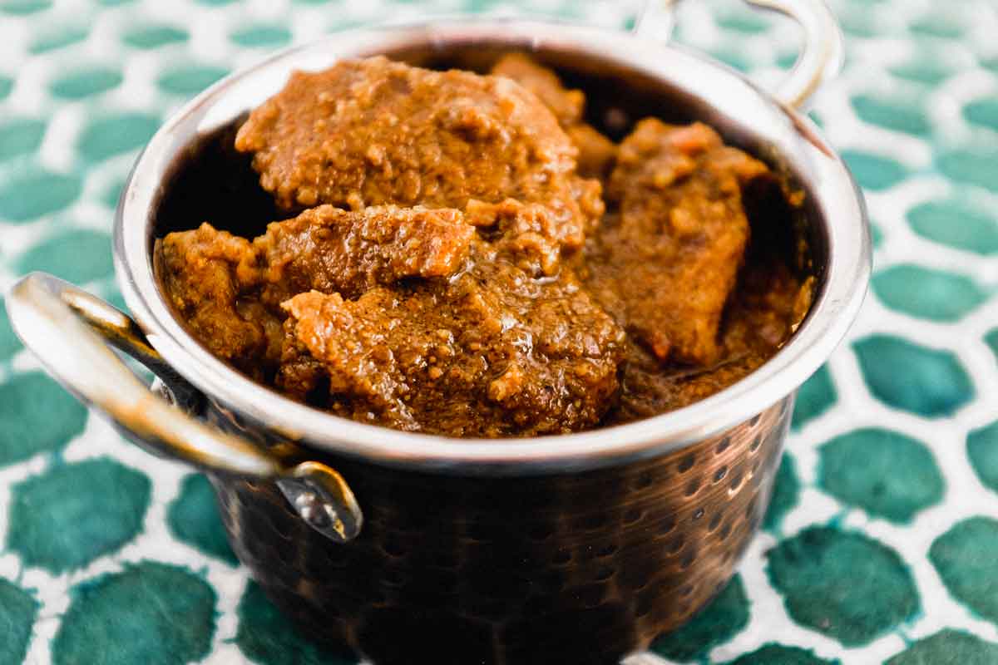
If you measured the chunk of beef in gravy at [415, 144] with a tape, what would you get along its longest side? Estimated 0.06 m.
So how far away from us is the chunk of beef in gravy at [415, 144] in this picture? 0.28 m from the camera.
